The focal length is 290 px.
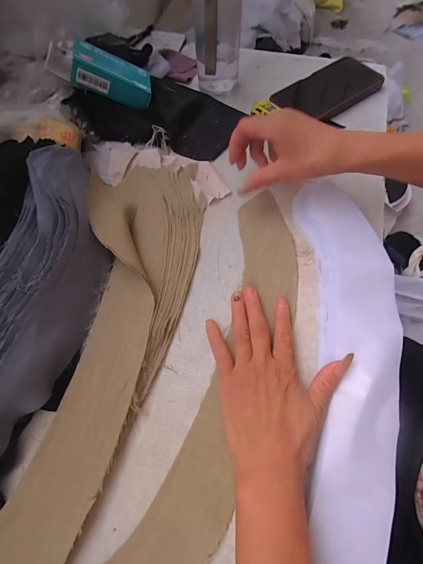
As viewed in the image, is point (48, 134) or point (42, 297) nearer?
point (42, 297)

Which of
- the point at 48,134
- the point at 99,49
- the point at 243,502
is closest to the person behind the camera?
the point at 243,502

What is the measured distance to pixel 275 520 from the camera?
0.636ft

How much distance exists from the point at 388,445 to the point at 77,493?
252 mm

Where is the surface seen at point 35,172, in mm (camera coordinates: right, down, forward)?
(-171, -106, 286)

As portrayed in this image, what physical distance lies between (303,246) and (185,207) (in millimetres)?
145

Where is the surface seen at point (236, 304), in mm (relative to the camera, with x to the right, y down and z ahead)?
(25, 23, 300)

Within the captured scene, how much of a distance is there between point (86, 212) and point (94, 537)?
0.947ft

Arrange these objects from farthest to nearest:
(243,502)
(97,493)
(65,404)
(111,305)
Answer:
(111,305) → (65,404) → (97,493) → (243,502)

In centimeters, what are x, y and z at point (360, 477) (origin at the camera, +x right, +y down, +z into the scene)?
(11.7, 15.3, 23.0)

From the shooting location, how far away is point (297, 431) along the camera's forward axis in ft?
0.752

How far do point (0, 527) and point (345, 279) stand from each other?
1.186ft

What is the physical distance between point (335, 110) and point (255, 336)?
1.147ft

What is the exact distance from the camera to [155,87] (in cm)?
43.4

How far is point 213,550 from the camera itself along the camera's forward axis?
0.225m

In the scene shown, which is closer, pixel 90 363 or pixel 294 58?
pixel 90 363

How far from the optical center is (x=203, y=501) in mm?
241

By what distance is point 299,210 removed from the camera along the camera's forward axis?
347mm

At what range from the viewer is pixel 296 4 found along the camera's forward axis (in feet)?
3.521

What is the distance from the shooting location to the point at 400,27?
1.229 metres

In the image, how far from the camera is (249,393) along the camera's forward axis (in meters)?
0.249

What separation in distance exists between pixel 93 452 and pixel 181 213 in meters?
0.252

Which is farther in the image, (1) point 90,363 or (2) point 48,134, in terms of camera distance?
(2) point 48,134
